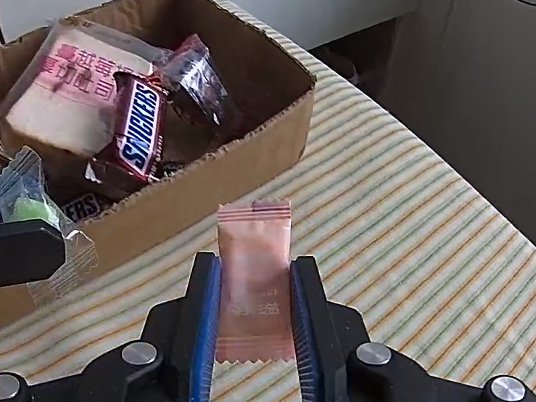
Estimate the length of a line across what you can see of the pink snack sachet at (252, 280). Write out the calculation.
Physical span ~ 4.5 cm
Edges: (251, 203), (255, 361)
Span in pixels = sqrt((255 - 251)**2 + (361 - 203)**2) = 158 px
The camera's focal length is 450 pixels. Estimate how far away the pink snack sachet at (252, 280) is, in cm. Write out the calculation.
Depth = focal length * physical span / span in pixels = 450 * 4.5 / 158 = 12.8 cm
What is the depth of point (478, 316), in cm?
21.6
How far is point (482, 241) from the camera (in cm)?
25.0
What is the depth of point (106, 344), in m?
0.20
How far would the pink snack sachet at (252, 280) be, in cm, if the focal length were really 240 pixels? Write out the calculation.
Depth = focal length * physical span / span in pixels = 240 * 4.5 / 158 = 6.8 cm
